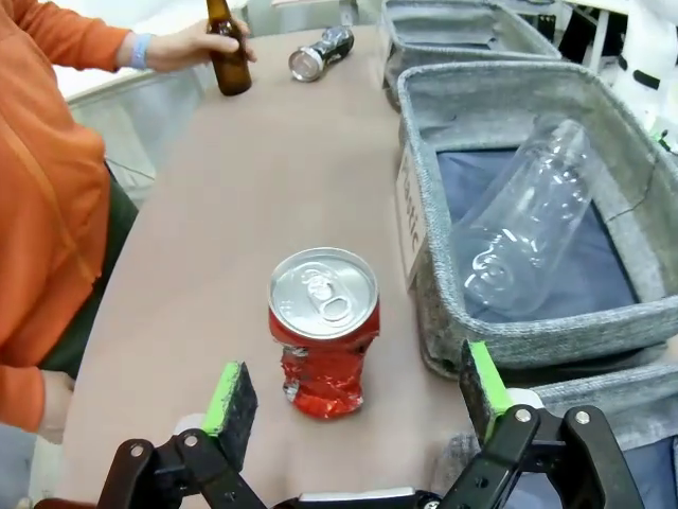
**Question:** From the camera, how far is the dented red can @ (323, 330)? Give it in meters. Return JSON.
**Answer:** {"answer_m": 0.163}

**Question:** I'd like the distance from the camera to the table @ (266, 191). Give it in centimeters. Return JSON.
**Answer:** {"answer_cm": 40.3}

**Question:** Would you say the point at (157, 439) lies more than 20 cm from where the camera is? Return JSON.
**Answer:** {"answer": true}

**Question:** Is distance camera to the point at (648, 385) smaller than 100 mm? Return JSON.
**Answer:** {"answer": false}

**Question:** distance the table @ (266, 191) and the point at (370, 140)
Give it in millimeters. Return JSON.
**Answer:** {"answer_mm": 137}

